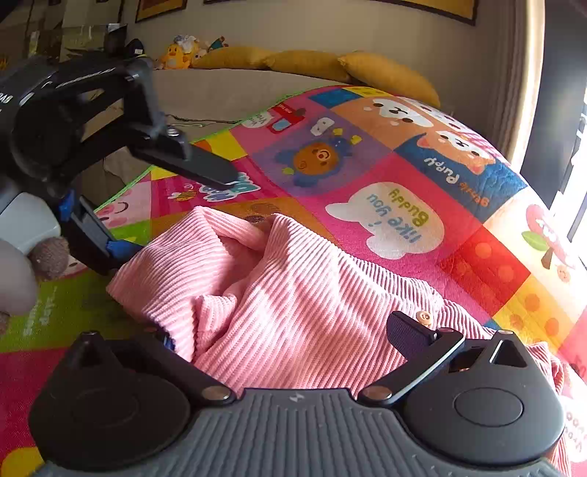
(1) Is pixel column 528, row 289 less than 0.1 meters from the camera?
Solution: no
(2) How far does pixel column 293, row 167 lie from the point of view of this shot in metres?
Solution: Around 0.470 meters.
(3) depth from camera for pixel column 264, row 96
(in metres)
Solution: Looks like 1.078 meters.
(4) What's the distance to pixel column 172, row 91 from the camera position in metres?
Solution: Maybe 1.270 meters.
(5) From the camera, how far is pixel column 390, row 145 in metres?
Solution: Somewhere near 0.420 meters.
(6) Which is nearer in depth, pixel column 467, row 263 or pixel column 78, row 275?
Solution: That's pixel column 78, row 275.
